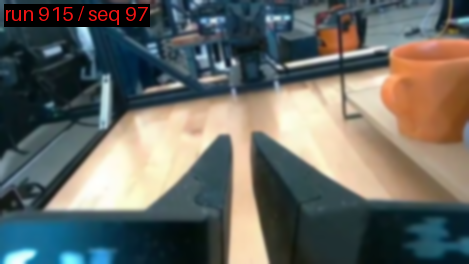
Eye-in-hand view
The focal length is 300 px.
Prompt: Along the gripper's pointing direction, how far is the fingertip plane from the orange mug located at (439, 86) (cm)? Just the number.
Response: 18.4

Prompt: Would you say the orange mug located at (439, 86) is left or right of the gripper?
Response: right

